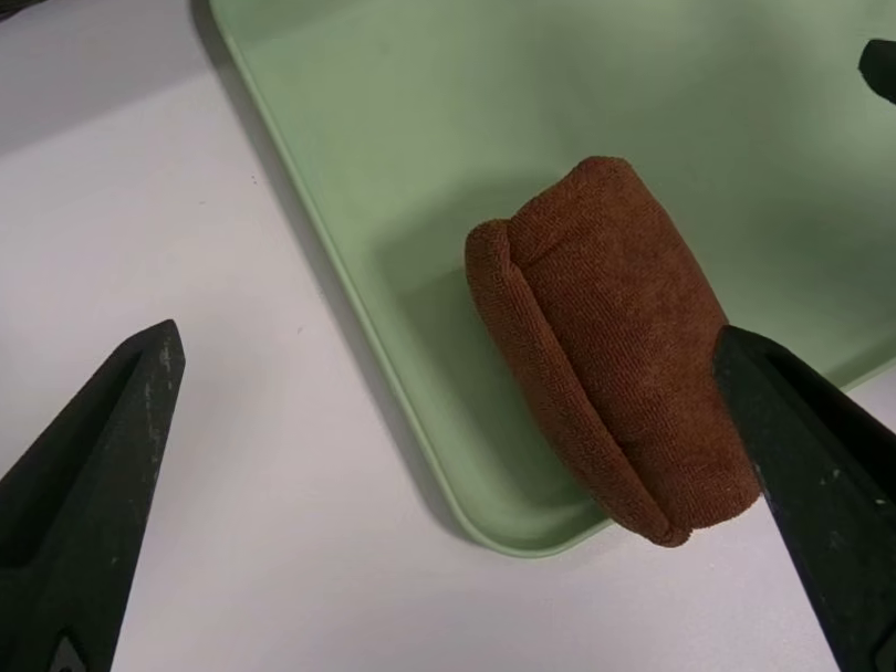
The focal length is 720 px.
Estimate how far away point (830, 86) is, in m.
0.315
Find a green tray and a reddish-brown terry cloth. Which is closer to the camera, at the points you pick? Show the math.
Green tray: at (445, 81), depth ≈ 29.1 cm
Reddish-brown terry cloth: at (593, 296), depth ≈ 22.6 cm
Depths: 22.6 < 29.1
Answer: reddish-brown terry cloth
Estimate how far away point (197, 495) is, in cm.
26.5
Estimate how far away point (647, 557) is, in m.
0.287
